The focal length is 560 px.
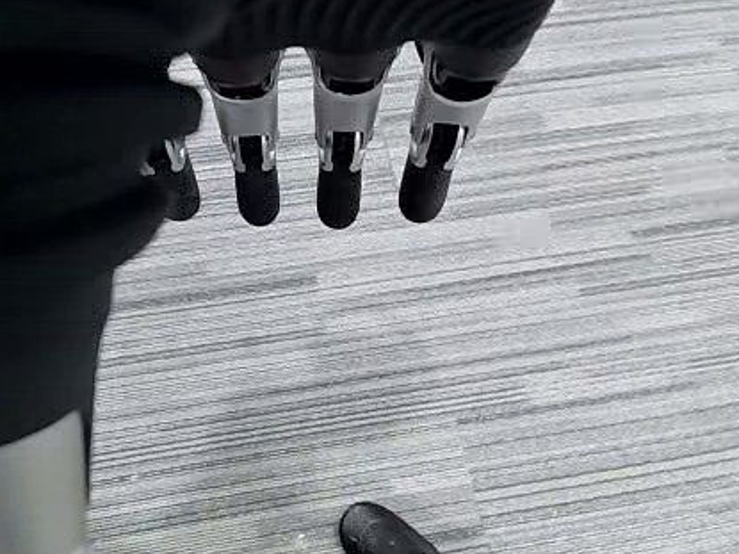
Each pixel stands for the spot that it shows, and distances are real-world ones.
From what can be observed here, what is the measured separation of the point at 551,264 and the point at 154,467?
524 mm

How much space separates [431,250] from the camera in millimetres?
720

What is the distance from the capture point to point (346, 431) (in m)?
0.606

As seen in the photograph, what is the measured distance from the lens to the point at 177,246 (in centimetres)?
68.2

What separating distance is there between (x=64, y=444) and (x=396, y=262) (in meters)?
0.649

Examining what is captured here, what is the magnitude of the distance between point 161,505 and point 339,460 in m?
0.194

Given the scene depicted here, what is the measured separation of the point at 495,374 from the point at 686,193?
14.38 inches

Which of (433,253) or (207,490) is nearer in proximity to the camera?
(207,490)

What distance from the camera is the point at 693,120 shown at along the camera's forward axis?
0.858 m

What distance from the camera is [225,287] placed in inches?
26.18

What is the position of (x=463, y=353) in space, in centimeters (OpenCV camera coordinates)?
(10.7, 8.9, 66.3)

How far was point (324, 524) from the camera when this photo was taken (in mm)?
562

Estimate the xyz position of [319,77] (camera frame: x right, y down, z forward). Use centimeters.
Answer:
(-1.3, -4.8, 14.2)

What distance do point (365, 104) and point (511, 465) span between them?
541 mm

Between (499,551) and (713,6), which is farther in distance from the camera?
(713,6)

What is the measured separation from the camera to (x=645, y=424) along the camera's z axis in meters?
0.652

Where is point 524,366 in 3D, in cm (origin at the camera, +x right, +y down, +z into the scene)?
(17.4, 10.3, 66.6)

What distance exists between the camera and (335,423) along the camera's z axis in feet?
1.997

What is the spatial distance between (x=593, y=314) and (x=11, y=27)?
0.728 metres

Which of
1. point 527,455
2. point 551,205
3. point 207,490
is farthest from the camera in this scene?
point 551,205

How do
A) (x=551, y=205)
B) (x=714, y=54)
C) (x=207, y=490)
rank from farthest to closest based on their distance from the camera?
(x=714, y=54), (x=551, y=205), (x=207, y=490)

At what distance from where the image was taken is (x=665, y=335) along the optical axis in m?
0.704

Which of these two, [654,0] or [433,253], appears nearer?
[433,253]
